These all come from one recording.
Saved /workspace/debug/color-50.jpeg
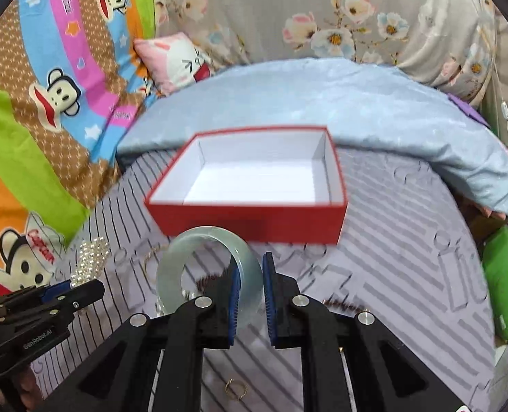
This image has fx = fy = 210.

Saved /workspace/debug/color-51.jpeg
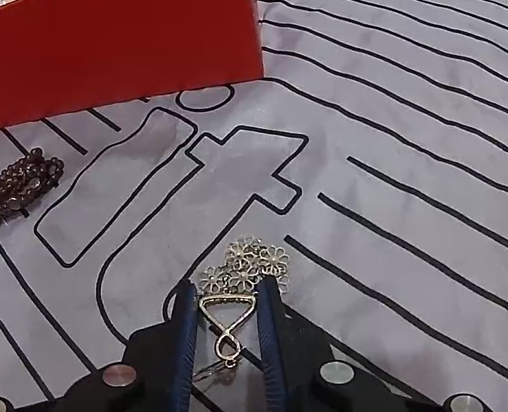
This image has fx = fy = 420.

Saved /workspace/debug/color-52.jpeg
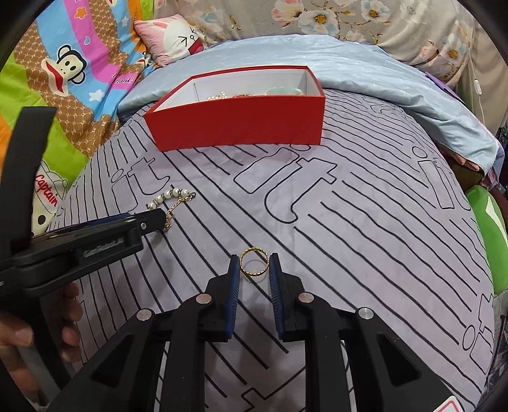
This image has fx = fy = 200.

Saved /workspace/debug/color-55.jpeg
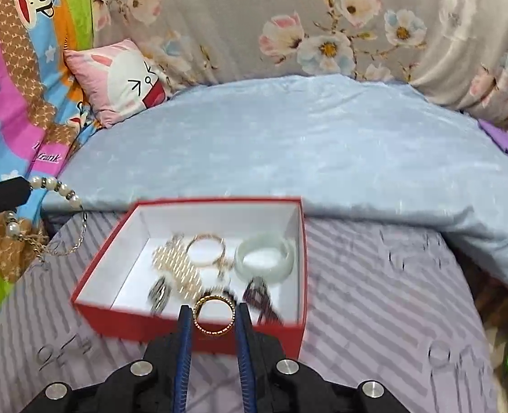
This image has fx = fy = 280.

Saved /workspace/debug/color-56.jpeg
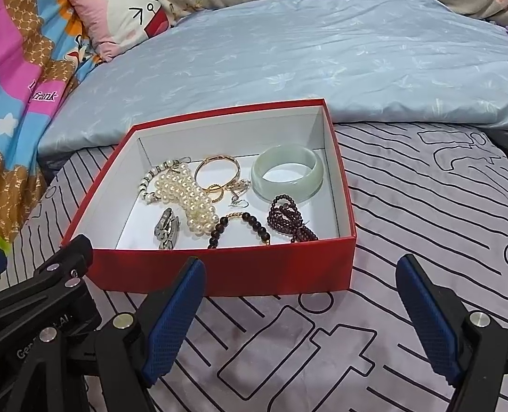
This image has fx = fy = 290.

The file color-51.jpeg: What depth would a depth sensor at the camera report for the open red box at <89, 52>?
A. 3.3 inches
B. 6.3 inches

B.

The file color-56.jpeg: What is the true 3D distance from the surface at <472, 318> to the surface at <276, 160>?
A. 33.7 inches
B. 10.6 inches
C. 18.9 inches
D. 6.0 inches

B.

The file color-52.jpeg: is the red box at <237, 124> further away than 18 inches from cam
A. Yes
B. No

B.

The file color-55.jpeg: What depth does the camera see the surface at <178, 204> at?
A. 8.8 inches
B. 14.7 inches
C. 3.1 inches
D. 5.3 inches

B.

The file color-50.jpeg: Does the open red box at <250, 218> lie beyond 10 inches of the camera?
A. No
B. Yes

A.

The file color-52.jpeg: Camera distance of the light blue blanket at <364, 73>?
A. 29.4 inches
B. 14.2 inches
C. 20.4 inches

B.

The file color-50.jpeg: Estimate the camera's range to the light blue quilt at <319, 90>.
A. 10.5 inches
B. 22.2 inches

B.

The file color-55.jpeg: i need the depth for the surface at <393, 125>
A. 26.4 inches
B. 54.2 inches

A.

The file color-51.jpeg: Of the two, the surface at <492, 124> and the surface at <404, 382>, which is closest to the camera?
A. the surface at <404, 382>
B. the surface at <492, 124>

A.

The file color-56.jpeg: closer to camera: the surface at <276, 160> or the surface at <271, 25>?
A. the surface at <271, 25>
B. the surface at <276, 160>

B.

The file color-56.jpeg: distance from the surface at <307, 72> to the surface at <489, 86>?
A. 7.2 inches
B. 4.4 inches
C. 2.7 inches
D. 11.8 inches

D.

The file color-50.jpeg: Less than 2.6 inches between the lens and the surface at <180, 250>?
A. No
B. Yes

A.

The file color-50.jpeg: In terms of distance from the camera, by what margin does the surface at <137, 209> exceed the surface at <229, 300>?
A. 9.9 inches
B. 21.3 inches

A.

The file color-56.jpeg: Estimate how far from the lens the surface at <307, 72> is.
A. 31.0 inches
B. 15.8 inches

B.

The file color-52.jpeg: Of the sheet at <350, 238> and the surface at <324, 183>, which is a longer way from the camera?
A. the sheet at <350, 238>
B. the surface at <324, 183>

B.

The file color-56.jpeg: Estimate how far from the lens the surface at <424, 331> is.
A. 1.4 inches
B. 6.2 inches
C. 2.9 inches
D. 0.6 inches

C.

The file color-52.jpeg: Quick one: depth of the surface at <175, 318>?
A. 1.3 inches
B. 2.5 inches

B.

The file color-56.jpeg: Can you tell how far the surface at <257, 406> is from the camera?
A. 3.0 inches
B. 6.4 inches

B.

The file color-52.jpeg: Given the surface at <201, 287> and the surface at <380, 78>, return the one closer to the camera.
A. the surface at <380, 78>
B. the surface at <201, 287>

B.

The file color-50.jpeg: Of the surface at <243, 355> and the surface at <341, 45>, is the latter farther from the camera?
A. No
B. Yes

B.

